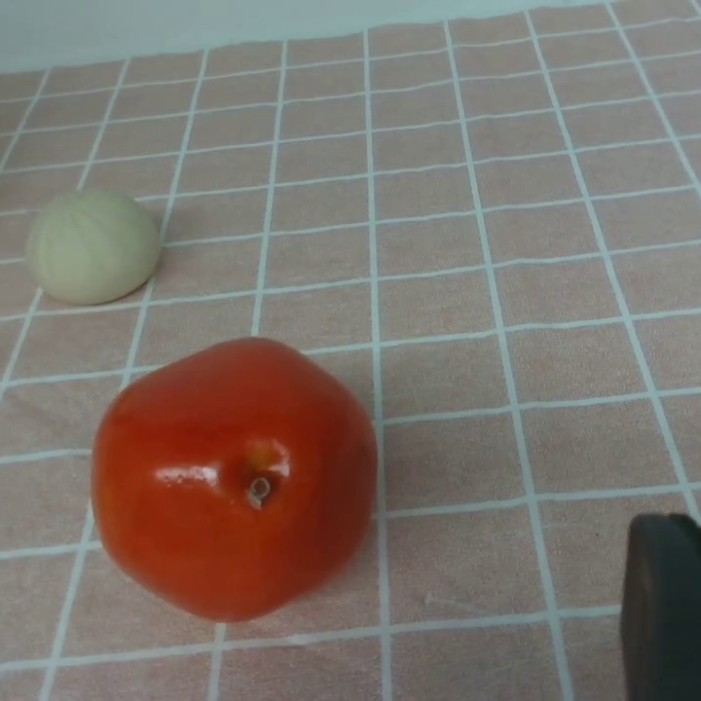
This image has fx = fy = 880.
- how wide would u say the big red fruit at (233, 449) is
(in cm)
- 7.9 centimetres
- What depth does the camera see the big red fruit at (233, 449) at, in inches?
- 8.7 inches
